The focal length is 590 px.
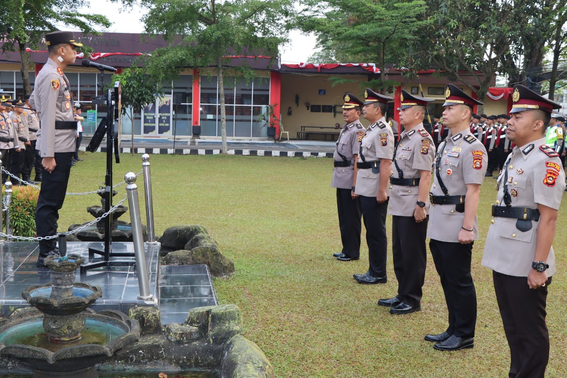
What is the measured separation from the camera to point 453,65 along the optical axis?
23.2 m

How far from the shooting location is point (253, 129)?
3013cm

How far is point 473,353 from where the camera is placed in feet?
14.3

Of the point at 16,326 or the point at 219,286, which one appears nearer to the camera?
the point at 16,326

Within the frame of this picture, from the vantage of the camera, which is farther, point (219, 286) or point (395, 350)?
point (219, 286)

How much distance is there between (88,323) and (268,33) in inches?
734

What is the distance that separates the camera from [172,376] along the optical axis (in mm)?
3852

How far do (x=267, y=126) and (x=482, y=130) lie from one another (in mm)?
13430

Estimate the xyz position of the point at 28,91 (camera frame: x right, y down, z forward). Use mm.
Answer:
(-8303, -3167, 18978)

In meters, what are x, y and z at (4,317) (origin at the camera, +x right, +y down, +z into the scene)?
(-1.77, 0.82, 3.71)

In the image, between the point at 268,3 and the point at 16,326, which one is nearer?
the point at 16,326

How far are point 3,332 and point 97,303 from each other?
0.86 meters

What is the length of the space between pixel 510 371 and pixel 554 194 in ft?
3.76

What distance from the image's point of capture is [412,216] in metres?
5.22

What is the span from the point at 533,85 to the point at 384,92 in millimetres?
5391

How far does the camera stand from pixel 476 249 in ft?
25.8

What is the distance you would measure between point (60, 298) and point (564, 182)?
116 inches

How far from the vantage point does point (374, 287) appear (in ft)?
19.5

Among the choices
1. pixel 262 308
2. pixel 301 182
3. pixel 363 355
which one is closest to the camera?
pixel 363 355

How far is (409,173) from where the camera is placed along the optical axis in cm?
535

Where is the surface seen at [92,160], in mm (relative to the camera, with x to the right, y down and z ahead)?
(-5984, -885, 18282)

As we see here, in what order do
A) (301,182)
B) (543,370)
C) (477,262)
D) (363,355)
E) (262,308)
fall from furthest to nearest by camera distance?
1. (301,182)
2. (477,262)
3. (262,308)
4. (363,355)
5. (543,370)

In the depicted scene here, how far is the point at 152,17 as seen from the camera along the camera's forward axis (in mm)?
20593
